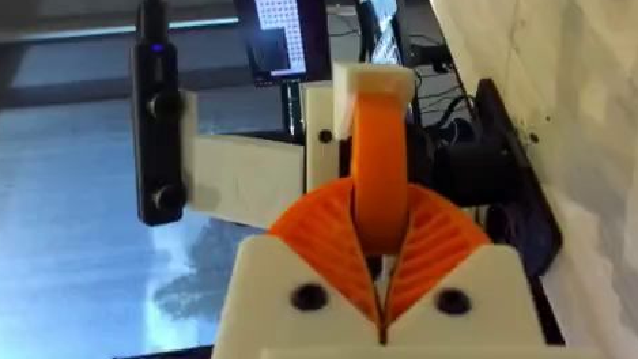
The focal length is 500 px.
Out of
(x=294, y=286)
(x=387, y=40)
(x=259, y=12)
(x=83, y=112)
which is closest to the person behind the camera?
(x=294, y=286)

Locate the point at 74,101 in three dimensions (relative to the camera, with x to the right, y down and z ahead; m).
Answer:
(-1.486, -0.482, 3.196)

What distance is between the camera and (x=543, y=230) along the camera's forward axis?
400 millimetres

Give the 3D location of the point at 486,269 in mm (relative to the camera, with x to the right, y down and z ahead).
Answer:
(52, 28, 150)

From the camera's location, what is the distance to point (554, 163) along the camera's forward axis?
38.4 centimetres

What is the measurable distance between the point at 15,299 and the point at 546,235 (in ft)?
8.99

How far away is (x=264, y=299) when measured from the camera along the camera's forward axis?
144 mm

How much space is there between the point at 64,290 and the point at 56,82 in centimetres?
140.7

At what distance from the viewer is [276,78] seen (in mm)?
2196

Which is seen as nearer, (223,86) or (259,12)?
(259,12)

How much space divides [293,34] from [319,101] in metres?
1.84

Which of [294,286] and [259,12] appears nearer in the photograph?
[294,286]

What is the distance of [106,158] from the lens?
2.99 metres

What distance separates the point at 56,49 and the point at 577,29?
12.094 feet

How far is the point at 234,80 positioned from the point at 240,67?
0.13 metres

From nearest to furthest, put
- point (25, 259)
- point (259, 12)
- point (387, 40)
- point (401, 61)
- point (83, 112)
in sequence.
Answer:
point (401, 61)
point (387, 40)
point (259, 12)
point (25, 259)
point (83, 112)

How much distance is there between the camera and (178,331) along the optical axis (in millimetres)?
2495

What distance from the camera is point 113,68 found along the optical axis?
10.960ft

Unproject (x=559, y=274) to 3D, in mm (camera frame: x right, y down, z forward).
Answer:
(200, 79, 399)

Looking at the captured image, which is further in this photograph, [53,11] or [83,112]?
[53,11]

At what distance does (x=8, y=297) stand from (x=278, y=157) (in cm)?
272.1

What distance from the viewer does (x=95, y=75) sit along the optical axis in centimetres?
331.1

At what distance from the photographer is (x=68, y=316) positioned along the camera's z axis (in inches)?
98.72
